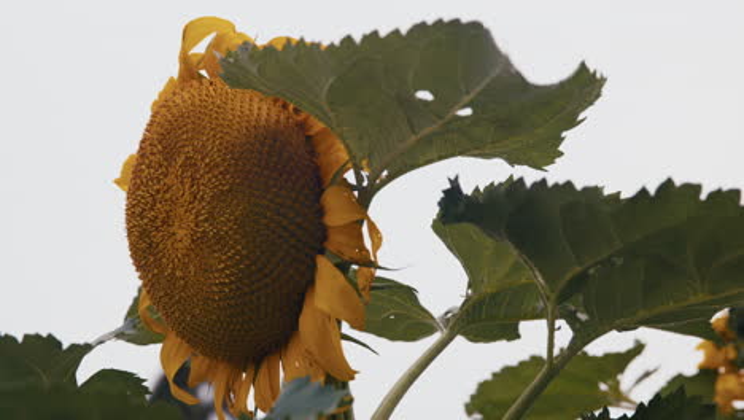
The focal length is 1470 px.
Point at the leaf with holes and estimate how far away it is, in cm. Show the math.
Pixel: (420, 97)
Edge pixels: (223, 69), (579, 113)
Span in pixels = √((579 − 223)² + (113 − 69)²) = 359 px
Physical span ≈ 23.6 cm
Depth = focal length × physical span / span in pixels = 1470 × 23.6 / 359 = 96.6 cm
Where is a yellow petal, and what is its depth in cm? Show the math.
Pixel: (323, 339)
Edge pixels: (306, 293), (345, 381)
Span in pixels = √((345 − 306)² + (381 − 293)²) = 96 px
Physical span ≈ 6.6 cm
Depth = focal length × physical span / span in pixels = 1470 × 6.6 / 96 = 101.1 cm
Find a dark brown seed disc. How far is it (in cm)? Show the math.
Pixel: (226, 218)
Edge pixels: (213, 81), (236, 361)
Span in pixels = √((236 − 213)² + (361 − 81)²) = 281 px
Physical span ≈ 20.2 cm
Depth = focal length × physical span / span in pixels = 1470 × 20.2 / 281 = 105.7 cm
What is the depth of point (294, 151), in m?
1.050
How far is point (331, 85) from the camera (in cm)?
96.1
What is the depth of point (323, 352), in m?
1.002
